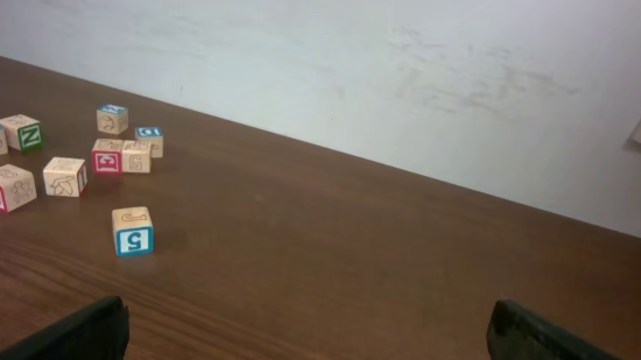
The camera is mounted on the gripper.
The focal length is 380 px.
distance camera the surface at (28, 22)
Answer in mm.
about 641 millimetres
Checking: how far is the surface at (229, 357) from my camera right now? Answer in mm.
about 267 millimetres
Determine whether the surface at (4, 253) or the surface at (420, 156) is closer to the camera.
the surface at (4, 253)
Work out how far the surface at (97, 340) is from the camera's viewpoint. Answer in mm.
about 80 millimetres
Can you tell how far the surface at (389, 245) is from the camera? Answer in mm.
about 432 millimetres
Judging from the image, how far is the surface at (97, 340) from the surface at (420, 156)? Answer in mm.
about 583 millimetres
Find the depth of the surface at (521, 167). Answer in mm.
about 593 millimetres
